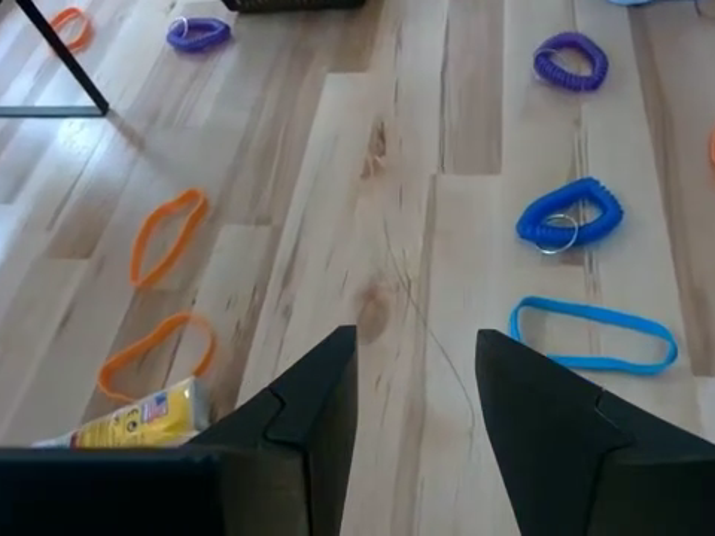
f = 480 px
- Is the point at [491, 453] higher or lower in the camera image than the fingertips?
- Lower
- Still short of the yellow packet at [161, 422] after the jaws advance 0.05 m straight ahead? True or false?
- True
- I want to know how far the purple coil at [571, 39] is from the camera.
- Approx. 0.340 m
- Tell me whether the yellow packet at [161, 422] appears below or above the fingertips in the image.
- Below
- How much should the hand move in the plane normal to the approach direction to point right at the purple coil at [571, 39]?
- Right: 0.131 m and up: 0.095 m
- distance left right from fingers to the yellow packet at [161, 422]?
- Left: 0.111 m
